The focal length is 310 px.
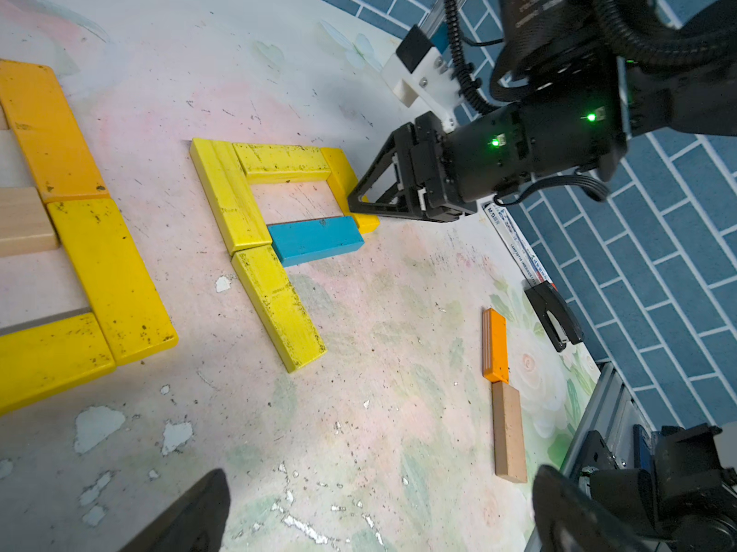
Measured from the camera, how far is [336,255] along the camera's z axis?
292 millimetres

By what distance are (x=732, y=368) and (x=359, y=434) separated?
63.3cm

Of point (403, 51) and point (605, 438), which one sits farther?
point (605, 438)

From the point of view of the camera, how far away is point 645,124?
0.599 feet

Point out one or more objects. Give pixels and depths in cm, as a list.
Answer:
- black stapler (553, 314): 46.5 cm

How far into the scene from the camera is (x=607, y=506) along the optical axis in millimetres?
305

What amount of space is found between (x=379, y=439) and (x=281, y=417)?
0.264 feet

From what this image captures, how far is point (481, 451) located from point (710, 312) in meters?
0.485

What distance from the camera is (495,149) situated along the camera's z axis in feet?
0.738

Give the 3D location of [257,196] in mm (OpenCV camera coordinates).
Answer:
(-93, -62, 271)

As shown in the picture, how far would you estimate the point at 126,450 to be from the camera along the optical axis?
0.157 metres

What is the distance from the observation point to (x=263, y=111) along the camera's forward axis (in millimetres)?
320

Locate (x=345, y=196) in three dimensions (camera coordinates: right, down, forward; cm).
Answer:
(-2.2, -7.3, 31.6)

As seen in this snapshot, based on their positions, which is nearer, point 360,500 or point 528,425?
point 360,500

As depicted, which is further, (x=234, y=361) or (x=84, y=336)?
(x=234, y=361)

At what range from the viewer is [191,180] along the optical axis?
0.801ft

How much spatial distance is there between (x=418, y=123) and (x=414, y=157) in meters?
0.023

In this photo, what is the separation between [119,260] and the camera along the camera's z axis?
0.181 meters
